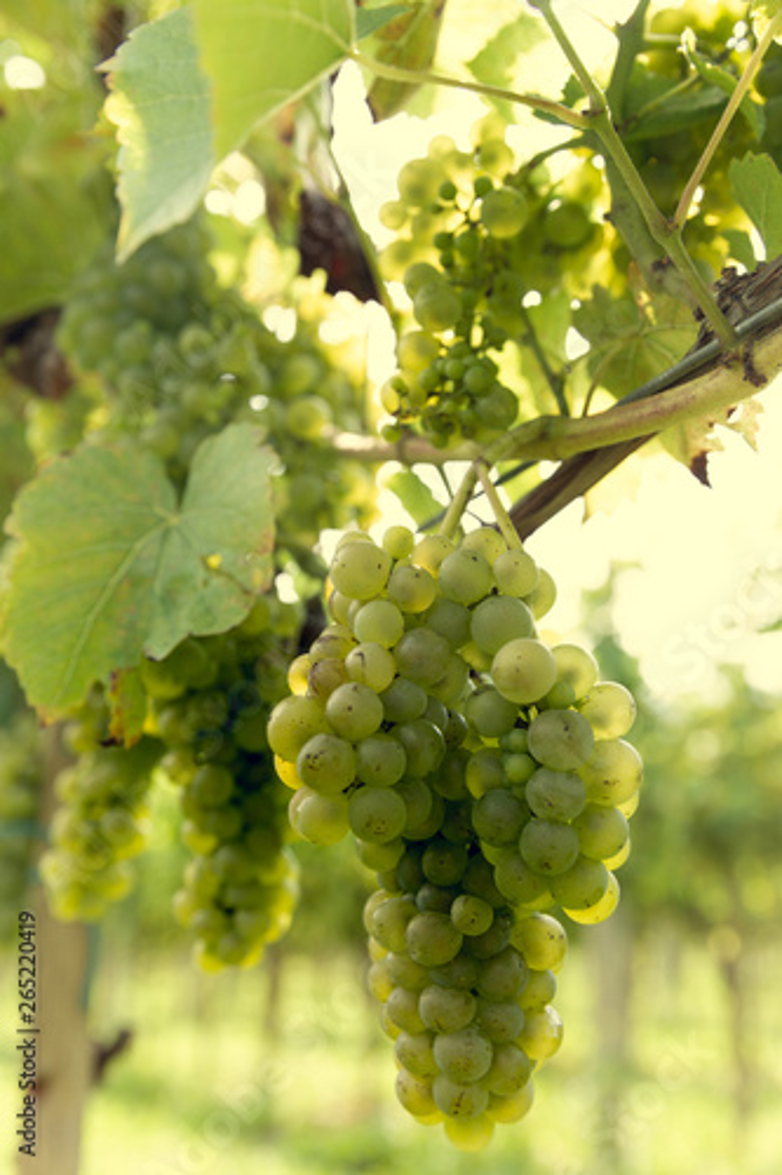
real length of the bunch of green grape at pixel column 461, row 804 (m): 0.168
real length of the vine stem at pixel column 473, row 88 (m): 0.067
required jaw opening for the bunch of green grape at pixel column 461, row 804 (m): 0.097
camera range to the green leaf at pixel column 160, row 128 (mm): 408
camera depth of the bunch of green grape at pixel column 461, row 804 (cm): 46.2
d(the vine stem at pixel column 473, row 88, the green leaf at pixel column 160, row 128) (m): 0.092
